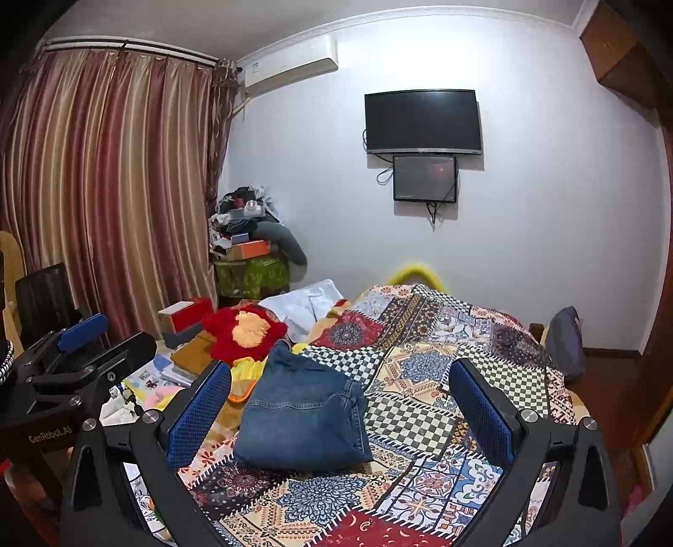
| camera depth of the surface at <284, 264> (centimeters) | 202.1 |
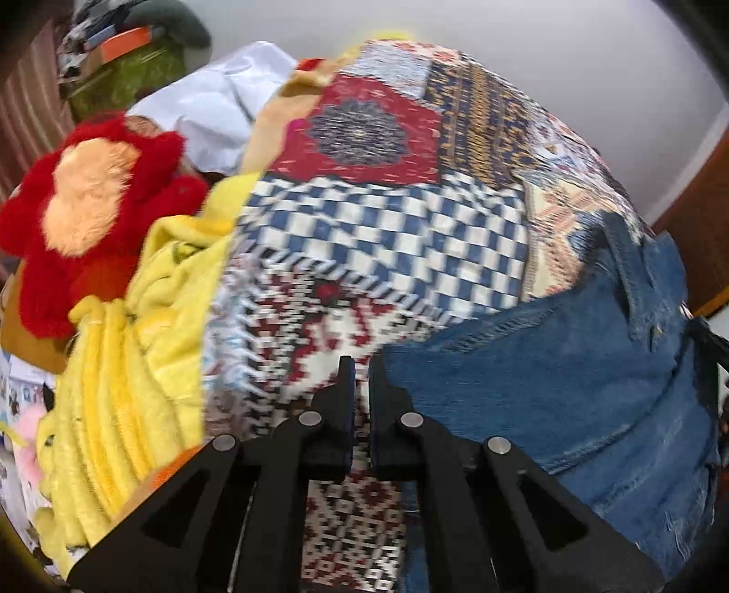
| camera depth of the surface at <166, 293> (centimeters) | 19.0 |
